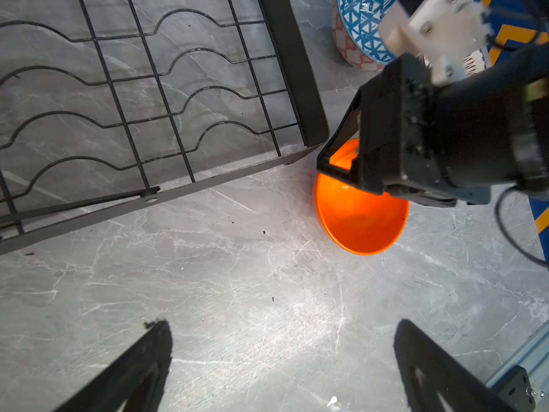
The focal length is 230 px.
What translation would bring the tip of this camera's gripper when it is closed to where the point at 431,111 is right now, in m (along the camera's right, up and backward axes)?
(0.083, 0.098, -0.027)

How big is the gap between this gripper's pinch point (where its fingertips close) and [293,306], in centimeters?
18.0

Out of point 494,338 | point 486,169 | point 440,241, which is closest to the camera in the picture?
point 486,169

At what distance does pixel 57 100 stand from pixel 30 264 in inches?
5.21

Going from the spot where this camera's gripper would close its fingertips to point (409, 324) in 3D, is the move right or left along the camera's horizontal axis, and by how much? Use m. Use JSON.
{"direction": "right", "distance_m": 0.049}

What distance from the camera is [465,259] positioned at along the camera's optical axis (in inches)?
13.55

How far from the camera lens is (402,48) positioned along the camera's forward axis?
0.156 m

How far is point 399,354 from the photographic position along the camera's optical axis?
94 millimetres

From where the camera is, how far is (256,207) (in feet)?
0.843

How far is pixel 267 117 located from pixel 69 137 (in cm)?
18.4

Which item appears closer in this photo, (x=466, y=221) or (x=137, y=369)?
(x=137, y=369)

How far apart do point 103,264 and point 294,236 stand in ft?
0.608

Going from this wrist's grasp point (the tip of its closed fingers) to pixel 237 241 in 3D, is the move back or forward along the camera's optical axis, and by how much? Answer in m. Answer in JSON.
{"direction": "forward", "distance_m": 0.155}

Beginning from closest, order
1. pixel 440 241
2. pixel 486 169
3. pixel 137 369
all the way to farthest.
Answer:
pixel 137 369 < pixel 486 169 < pixel 440 241

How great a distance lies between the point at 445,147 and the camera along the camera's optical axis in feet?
0.379

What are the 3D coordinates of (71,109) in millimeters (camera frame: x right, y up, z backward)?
(-179, 81, -212)

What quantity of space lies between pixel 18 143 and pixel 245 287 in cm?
22.9

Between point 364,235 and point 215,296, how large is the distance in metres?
0.170

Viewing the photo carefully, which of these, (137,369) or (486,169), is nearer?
(137,369)

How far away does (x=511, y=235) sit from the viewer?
379 mm

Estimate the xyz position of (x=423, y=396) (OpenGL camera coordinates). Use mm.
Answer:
(53, -63, -80)

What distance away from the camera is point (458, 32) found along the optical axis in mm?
143

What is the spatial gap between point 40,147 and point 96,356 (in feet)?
0.575

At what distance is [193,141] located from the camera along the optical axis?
9.47 inches

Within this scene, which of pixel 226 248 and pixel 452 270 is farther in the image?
pixel 452 270

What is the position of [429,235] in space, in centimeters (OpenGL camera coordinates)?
(22.7, -4.0, -32.6)

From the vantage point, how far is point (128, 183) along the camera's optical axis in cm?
22.3
